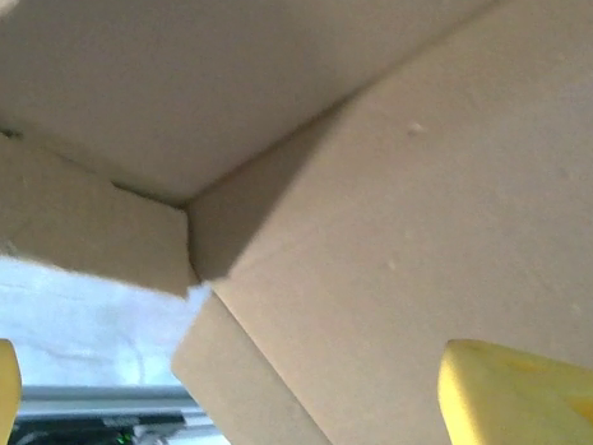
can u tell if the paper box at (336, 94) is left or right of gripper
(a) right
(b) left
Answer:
(a) right
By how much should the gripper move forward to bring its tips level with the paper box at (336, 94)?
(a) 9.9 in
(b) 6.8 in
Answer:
(b) 6.8 in
